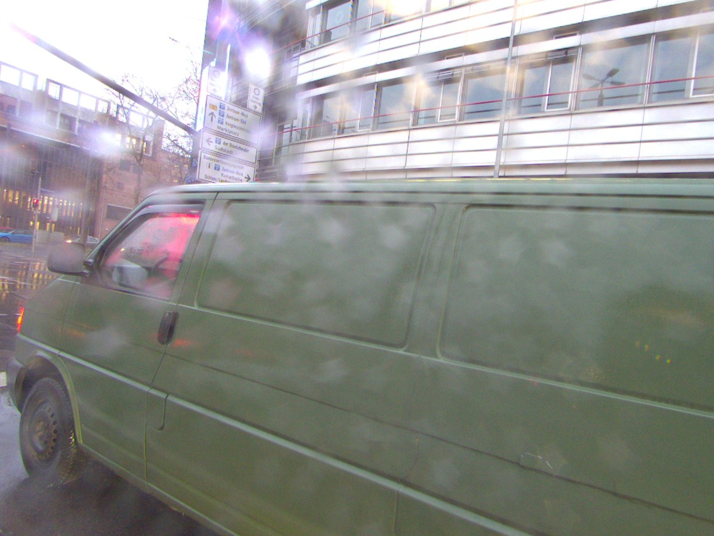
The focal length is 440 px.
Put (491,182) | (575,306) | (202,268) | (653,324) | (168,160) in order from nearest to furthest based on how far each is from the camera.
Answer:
(653,324)
(575,306)
(491,182)
(202,268)
(168,160)

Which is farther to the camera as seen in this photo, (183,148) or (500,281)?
(183,148)

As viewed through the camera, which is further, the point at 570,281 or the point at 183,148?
the point at 183,148

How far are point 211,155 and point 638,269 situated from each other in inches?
637

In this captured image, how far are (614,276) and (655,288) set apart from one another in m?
0.18

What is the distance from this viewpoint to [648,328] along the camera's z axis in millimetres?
1163

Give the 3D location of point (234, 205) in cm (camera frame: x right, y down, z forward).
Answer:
(-58, -29, 214)

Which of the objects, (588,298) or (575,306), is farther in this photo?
(575,306)

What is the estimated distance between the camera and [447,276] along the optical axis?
138 centimetres

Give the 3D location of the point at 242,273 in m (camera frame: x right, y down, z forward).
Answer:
(-0.51, 0.03, 1.99)

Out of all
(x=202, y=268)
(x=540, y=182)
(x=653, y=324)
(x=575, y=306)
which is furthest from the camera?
(x=202, y=268)

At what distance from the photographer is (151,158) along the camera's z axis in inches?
599

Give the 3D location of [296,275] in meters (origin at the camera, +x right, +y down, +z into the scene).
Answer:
(-0.23, 0.03, 1.69)

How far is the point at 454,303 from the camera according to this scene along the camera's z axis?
4.83 feet

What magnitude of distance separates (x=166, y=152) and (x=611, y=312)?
16.4 metres

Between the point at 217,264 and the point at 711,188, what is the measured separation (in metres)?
1.87

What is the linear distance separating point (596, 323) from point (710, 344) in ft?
0.79

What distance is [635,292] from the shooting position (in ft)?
3.63

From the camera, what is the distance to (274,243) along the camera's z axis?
1.93 meters

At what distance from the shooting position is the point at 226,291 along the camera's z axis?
6.67 ft

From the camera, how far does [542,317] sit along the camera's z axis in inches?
52.4

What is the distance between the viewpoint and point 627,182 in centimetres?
134

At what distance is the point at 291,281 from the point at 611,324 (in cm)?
110
